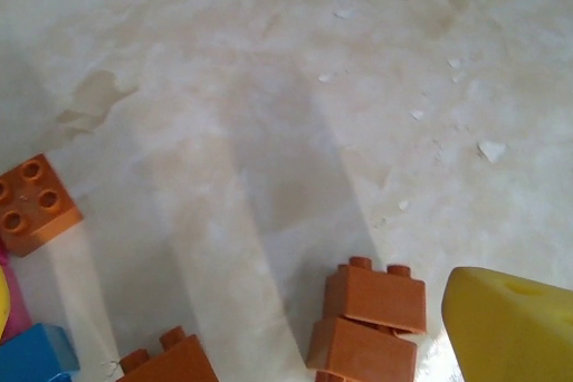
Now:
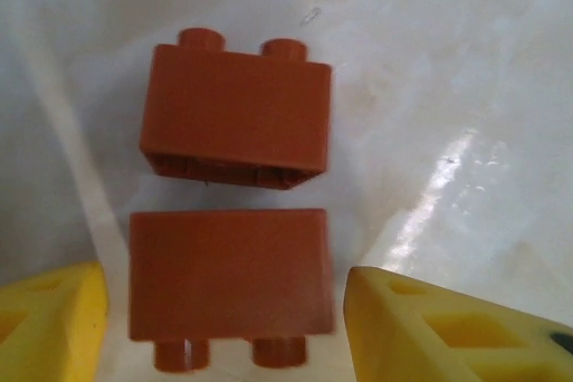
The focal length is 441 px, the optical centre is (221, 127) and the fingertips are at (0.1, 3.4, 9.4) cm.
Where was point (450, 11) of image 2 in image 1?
[455, 227]
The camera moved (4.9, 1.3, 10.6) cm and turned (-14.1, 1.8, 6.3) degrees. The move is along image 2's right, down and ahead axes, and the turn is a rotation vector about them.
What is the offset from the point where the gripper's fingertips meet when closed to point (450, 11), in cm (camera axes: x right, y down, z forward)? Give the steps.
In image 1: (455, 227)
Lens distortion: small
Corrected for the turn = (455, 227) rotated by (14.1, -1.8, -6.3) degrees = (437, 92)
Shift in y = 92 - 11 = 81 px
Pixels from centre = 92 - 127 = -35 px
Depth = (focal length * move down - pixels from centre * move ahead) / shift = (441 * 1.3 - (-35) * 10.6) / 81 = (573.3 - (-371)) / 81 = 944.3 / 81 = 11.7 cm
Right of the camera = (x - centre x) * depth / focal length = (450 - 221) * 11.7 / 441 = 6.1 cm
Down from the camera = (y - centre y) * depth / focal length = (11 - 127) * 11.7 / 441 = -3.1 cm
Offset = (right, down, depth) - fingertips = (6.1, -3.1, 11.7) - (0.1, 3.4, 9.4) = (6.0, -6.5, 2.3) cm
Between the fingers? no
